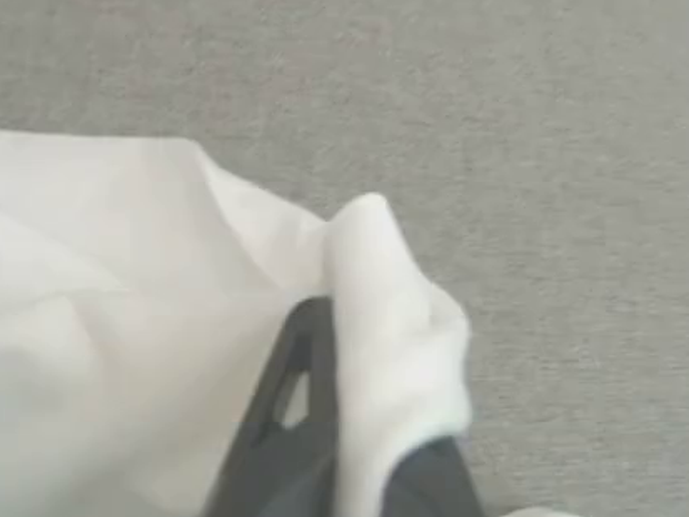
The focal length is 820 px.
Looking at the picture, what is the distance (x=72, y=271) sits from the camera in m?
0.178

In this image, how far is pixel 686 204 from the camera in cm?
30.3

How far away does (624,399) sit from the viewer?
26.7cm

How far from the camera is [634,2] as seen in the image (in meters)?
0.322

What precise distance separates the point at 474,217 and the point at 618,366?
68 millimetres

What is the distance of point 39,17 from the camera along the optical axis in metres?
0.220

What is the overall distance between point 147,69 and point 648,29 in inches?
7.85

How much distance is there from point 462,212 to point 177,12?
0.345 feet

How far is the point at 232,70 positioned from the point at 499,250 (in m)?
0.099

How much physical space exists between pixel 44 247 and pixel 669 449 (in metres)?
0.204

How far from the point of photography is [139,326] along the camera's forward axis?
0.171 metres

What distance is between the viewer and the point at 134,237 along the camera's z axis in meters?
0.184

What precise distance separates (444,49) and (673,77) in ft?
0.342

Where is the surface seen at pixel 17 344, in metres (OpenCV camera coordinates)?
(-0.067, 0.018, 0.166)

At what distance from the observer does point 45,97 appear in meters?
0.214

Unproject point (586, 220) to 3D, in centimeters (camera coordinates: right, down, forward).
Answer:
(8.1, -1.2, 27.9)

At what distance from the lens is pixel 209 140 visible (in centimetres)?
23.0

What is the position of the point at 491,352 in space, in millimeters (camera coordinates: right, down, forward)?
(44, 28, 249)
